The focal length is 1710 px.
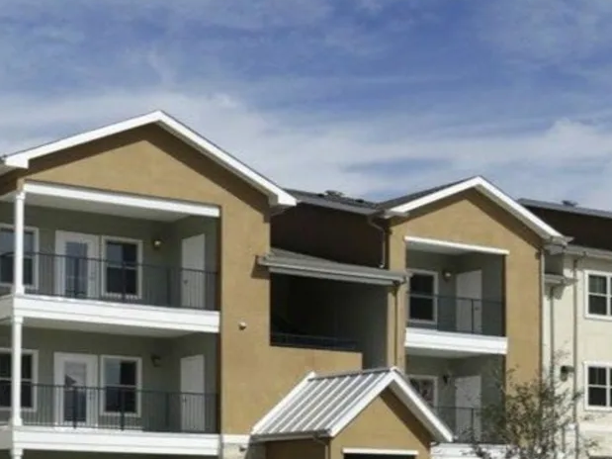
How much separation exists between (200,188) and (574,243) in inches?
656

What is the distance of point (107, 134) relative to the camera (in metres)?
39.2

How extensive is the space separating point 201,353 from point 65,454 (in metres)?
4.10

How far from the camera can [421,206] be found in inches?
1813

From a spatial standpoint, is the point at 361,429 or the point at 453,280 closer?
the point at 361,429

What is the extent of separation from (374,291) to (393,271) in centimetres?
92

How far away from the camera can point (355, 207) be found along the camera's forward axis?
46.8 metres

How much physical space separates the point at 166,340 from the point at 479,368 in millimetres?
10450

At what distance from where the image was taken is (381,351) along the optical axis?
45026 millimetres

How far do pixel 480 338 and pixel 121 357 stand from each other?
10892 millimetres

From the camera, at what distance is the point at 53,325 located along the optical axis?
39.8m

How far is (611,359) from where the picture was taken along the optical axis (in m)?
52.2

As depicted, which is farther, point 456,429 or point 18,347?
point 456,429

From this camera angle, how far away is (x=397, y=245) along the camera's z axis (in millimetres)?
45808

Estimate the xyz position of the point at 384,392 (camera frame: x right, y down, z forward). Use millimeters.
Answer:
(1819, 3796, 39896)

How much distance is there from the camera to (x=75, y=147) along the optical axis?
128 ft

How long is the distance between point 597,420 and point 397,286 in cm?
1031

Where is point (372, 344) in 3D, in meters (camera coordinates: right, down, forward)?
(1.75, 3.05, 45.34)

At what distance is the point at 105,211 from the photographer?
134 feet

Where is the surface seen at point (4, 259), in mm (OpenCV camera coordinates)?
(-6918, 688, 39005)

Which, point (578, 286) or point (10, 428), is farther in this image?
point (578, 286)
